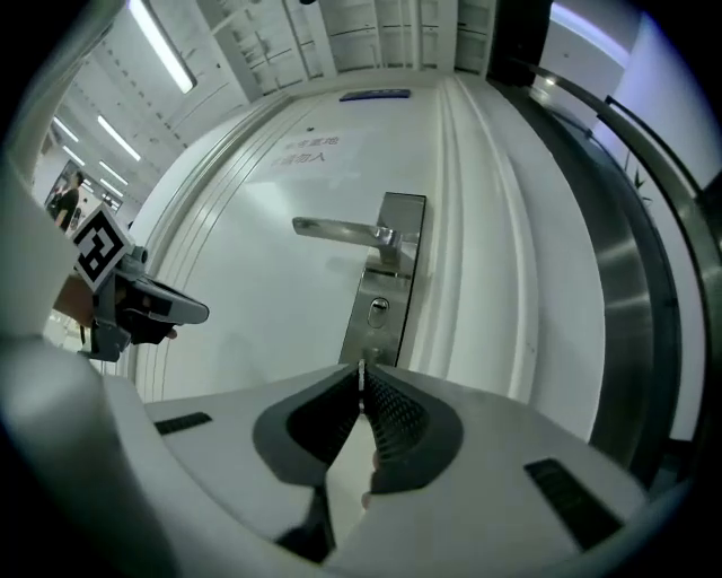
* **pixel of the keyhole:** (378,307)
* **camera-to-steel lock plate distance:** 205 mm
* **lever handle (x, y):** (337,231)
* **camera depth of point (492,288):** 161 mm
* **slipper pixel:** no slipper in view
